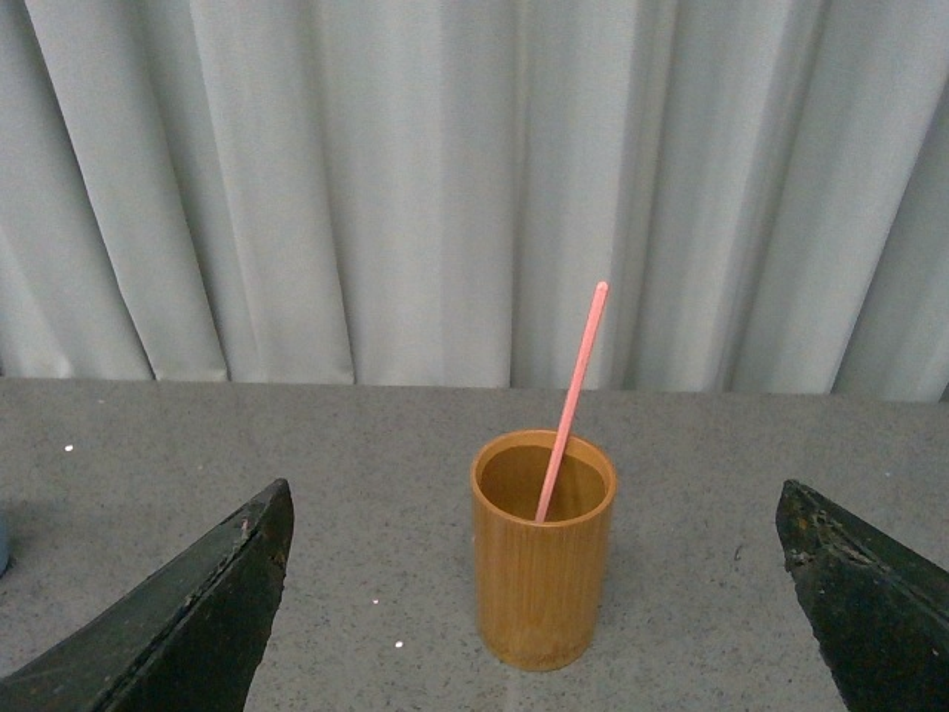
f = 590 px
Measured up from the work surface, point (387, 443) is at zero centimetres.
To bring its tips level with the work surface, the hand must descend twenty-nine centimetres.
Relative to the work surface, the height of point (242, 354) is three centimetres.
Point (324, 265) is fourteen centimetres above the work surface.
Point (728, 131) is twenty-six centimetres above the work surface.
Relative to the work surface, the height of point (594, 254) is fifteen centimetres.
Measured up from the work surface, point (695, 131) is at twenty-six centimetres.
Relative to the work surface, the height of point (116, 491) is zero centimetres.
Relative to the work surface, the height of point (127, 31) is thirty-four centimetres.
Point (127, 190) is twenty-two centimetres above the work surface.
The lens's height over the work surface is thirty-six centimetres.
